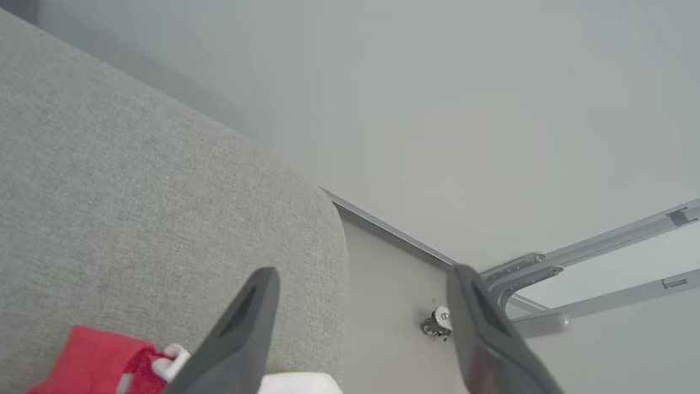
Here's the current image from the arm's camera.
Operator: Depth of pixel 356,57 from the viewer? Answer in a sentence.
Robot: I'd estimate 49.1 centimetres.
Operator: Depth of pixel 16,325 from the viewer? Answer in a sentence.
Robot: I'd estimate 18.6 centimetres.
Operator: Depth of pixel 675,146 from the viewer? Answer in a sentence.
Robot: I'd estimate 50.4 centimetres.
Operator: Depth of pixel 68,176 from the viewer? Answer in a sentence.
Robot: I'd estimate 24.5 centimetres.
